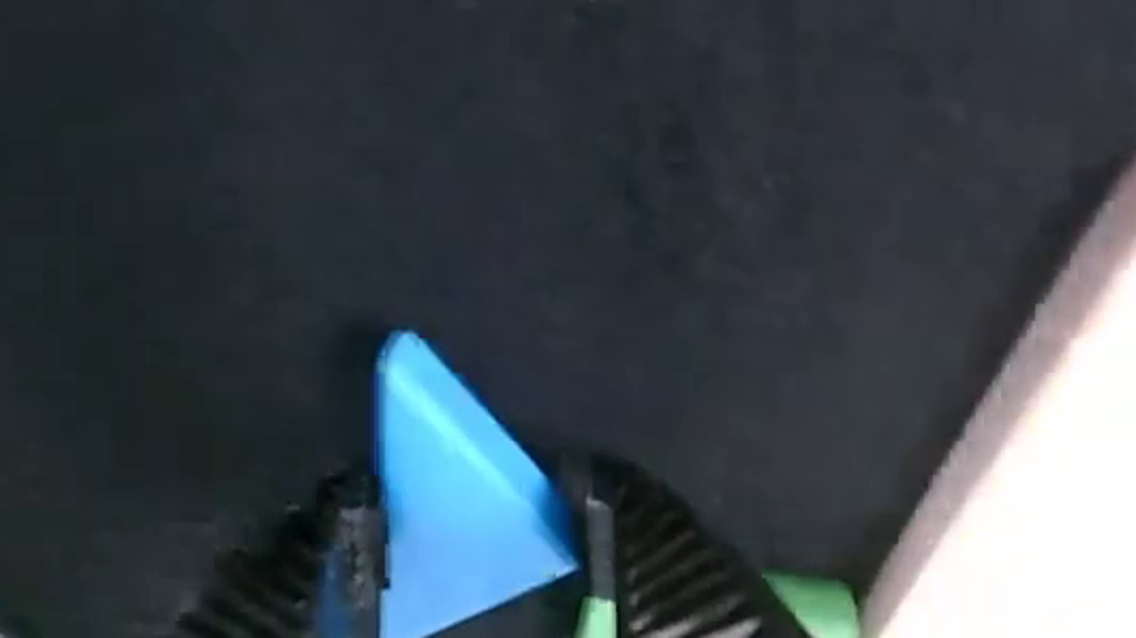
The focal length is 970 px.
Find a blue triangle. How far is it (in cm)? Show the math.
Pixel: (476, 512)
Edge pixels: (386, 492), (553, 491)
Apparent span = √((553 - 386)² + (492 - 491)²) = 167 px
True span ≈ 2.2 cm
Distance from the camera = focal length × true span / apparent span = 970 × 2.2 / 167 = 12.8 cm
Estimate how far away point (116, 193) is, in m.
0.114
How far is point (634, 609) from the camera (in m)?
0.099
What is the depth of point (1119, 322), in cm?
10.5
